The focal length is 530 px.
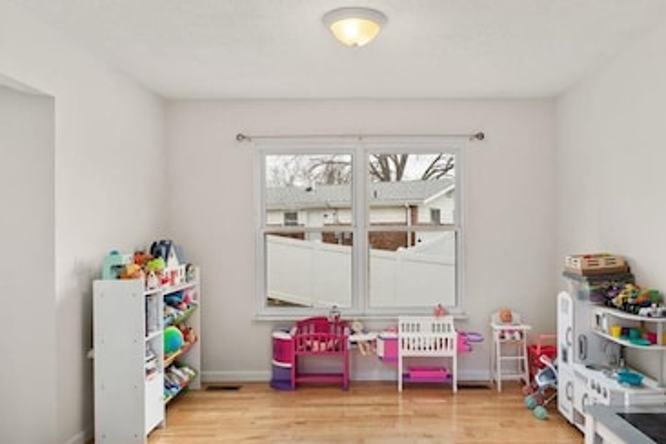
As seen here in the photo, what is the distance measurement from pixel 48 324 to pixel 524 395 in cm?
347

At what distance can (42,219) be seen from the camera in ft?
10.5

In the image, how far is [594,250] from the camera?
393cm

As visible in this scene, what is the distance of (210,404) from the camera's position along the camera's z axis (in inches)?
167

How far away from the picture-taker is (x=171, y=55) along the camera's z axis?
369cm

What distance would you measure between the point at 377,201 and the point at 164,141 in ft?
6.50

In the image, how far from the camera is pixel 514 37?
3.23 meters

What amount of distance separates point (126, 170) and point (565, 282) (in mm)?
3713

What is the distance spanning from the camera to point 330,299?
4892mm

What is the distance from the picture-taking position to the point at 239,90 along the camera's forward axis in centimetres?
453

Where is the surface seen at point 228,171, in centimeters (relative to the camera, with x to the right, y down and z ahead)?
(-93, -45, 489)

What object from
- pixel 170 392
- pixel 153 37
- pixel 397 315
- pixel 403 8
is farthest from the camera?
pixel 397 315

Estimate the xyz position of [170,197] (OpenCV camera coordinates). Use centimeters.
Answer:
(-145, -22, 493)

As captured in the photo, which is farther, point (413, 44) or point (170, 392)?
point (170, 392)

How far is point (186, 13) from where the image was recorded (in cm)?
298

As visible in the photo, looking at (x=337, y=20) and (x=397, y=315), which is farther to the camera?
(x=397, y=315)

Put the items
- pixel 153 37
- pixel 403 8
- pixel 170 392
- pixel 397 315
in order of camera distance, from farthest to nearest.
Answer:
pixel 397 315, pixel 170 392, pixel 153 37, pixel 403 8

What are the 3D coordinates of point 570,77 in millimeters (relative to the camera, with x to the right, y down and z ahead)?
(1859, -1125, 4065)

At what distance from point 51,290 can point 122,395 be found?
817mm

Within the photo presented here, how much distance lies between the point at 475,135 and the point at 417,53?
142 centimetres

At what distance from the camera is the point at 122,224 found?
402 cm

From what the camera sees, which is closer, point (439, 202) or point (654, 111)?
point (654, 111)

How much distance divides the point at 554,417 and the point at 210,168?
11.5 ft
